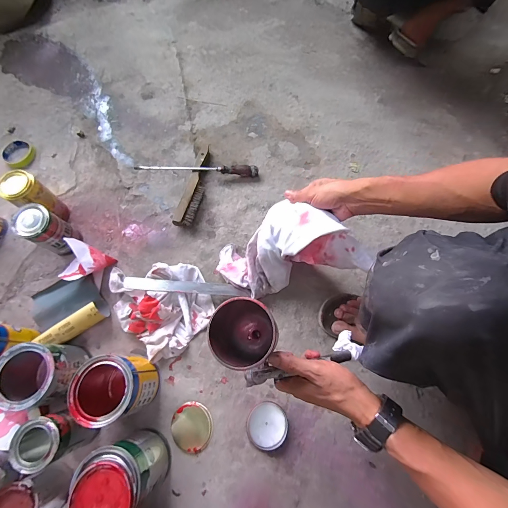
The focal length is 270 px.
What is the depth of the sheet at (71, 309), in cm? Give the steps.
Edge pixels: (32, 340), (105, 300)
Real size across the line of sight ≈ 18.3 cm
Size in pixels = √((105 - 32)² + (340 - 300)²) = 83 px
Distance = focal length × real size / size in pixels = 270 × 18.3 / 83 = 59.5 cm
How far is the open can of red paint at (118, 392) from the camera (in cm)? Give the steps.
Edge pixels: (67, 390), (158, 390)
Real size across the line of sight ≈ 16.9 cm
Size in pixels = 158 - 67 = 91 px
Distance = focal length × real size / size in pixels = 270 × 16.9 / 91 = 50.1 cm
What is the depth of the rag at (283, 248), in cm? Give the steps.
Edge pixels: (216, 269), (354, 235)
Real size across the line of sight ≈ 28.5 cm
Size in pixels = √((354 - 216)² + (269 - 235)²) = 142 px
Distance = focal length × real size / size in pixels = 270 × 28.5 / 142 = 54.2 cm
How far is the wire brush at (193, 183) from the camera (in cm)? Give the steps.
Edge pixels: (209, 146), (176, 226)
Real size across the line of sight ≈ 22.6 cm
Size in pixels = √((209 - 176)² + (226 - 146)²) = 87 px
Distance = focal length × real size / size in pixels = 270 × 22.6 / 87 = 70.1 cm
